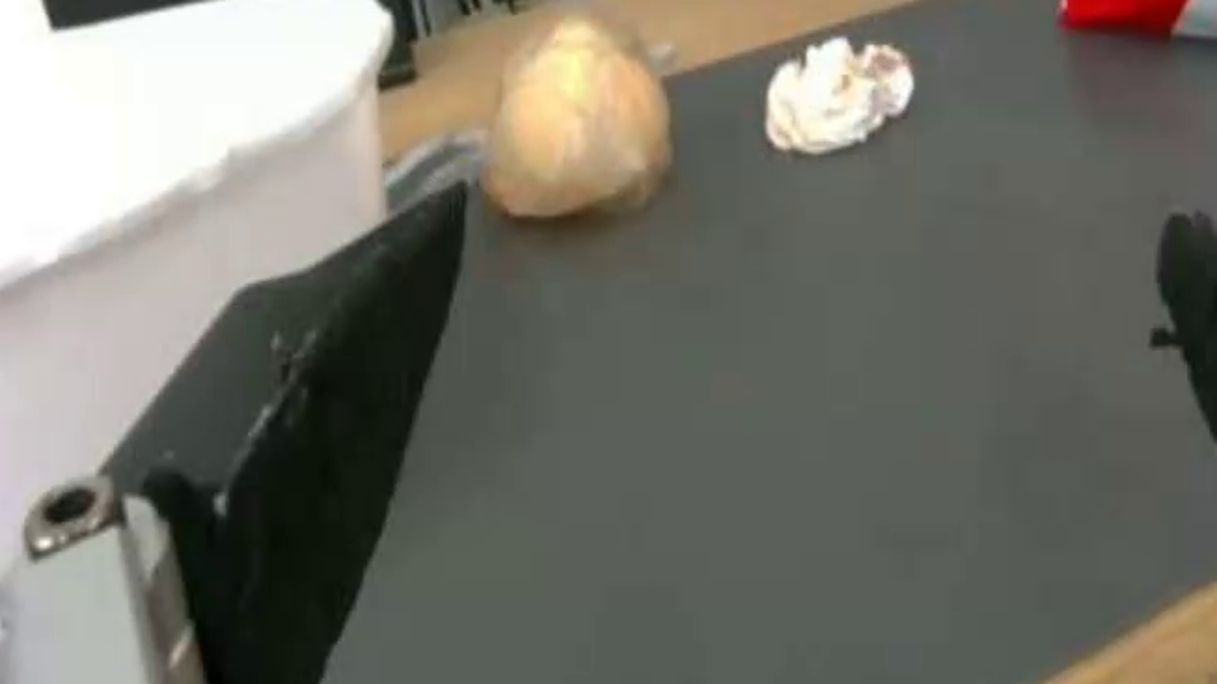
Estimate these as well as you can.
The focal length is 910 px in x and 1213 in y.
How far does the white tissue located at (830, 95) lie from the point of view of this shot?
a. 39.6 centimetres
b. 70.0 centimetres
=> a
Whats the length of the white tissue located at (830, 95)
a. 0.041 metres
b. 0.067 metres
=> b
